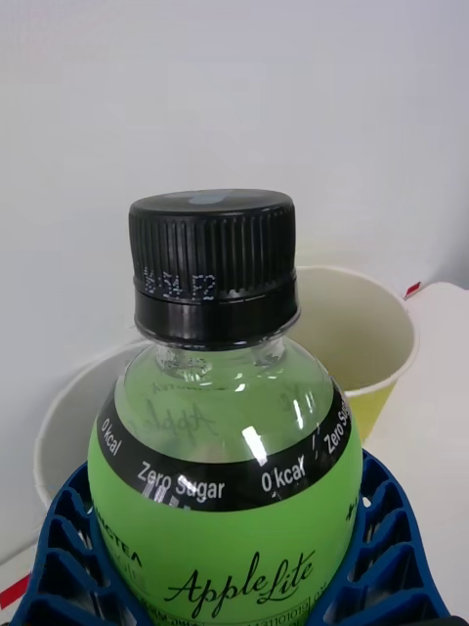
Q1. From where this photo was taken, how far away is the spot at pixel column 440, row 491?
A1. approximately 500 mm

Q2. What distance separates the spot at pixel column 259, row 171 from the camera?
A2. approximately 406 mm

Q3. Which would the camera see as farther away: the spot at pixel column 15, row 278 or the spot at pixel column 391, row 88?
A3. the spot at pixel column 391, row 88

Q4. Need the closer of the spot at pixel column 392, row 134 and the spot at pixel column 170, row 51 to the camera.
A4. the spot at pixel column 170, row 51

